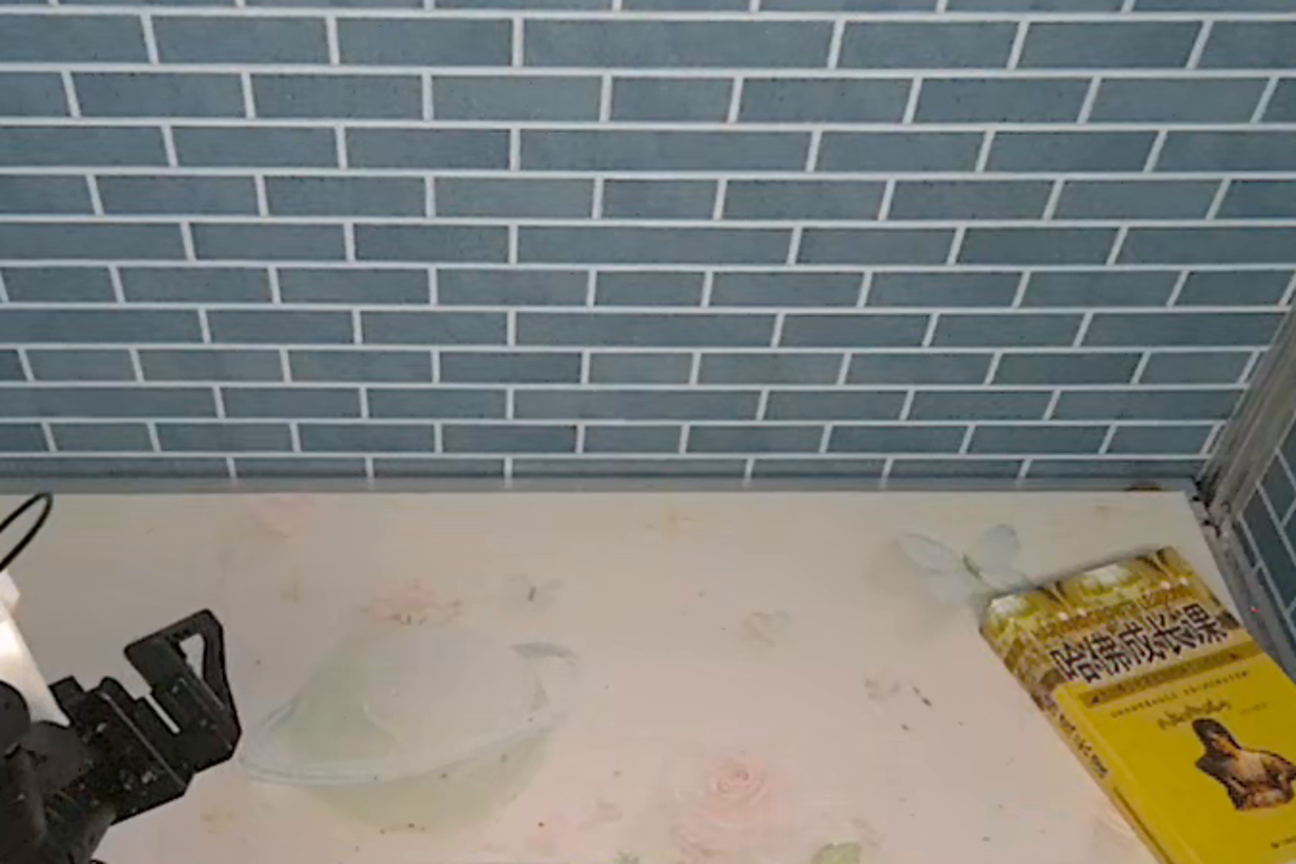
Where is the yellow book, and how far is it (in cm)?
(1235, 782), 100.6 cm
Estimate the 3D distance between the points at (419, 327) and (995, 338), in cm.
47.1
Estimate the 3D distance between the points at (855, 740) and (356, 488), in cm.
49.4
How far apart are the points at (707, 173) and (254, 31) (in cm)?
33.5
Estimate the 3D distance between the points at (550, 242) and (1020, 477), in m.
0.501
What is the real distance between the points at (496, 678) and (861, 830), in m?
0.296
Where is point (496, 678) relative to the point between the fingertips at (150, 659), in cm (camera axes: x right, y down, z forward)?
17.7, 2.7, 37.1
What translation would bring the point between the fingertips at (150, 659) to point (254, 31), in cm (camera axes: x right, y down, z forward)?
1.5, -41.6, 22.2
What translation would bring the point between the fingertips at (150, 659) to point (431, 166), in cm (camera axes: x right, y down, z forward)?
13.0, -34.9, 29.6
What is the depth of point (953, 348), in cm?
116.2
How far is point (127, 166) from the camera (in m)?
1.032
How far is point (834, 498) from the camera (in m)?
1.257
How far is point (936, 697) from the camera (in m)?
1.098
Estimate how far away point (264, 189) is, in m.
1.049
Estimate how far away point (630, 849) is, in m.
1.009
